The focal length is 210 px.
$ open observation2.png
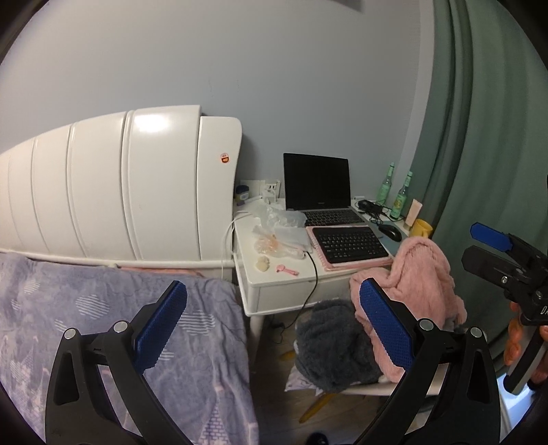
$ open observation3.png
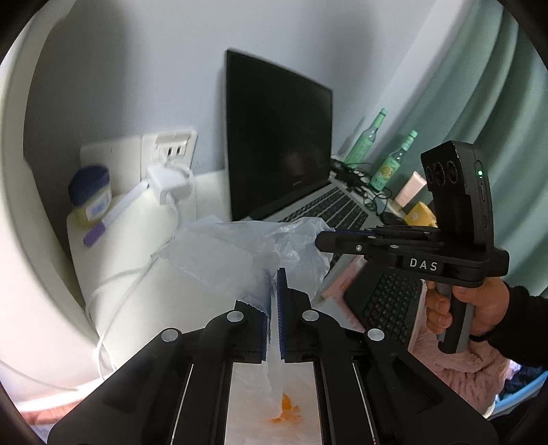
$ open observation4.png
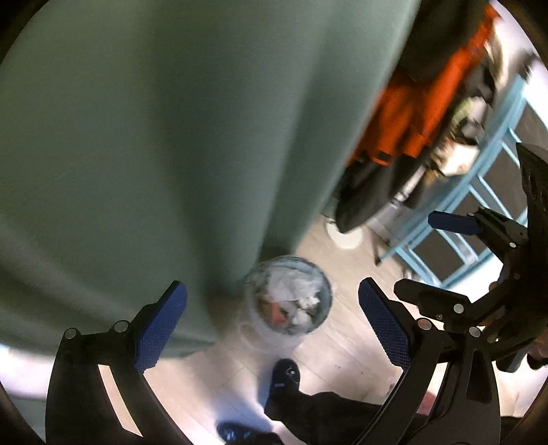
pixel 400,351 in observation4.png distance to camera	0.06 m
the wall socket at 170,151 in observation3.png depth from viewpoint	0.26 m
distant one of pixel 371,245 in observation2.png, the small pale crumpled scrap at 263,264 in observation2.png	pixel 371,245 in observation2.png
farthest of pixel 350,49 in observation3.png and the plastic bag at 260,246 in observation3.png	pixel 350,49 in observation3.png
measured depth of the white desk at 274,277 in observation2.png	0.50 m
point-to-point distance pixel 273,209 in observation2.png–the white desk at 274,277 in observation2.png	0.25 m
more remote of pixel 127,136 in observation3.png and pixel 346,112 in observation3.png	pixel 346,112 in observation3.png
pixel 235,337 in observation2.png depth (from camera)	0.57 m
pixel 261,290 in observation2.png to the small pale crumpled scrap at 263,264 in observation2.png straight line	0.07 m
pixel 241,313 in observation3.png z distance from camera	0.08 m
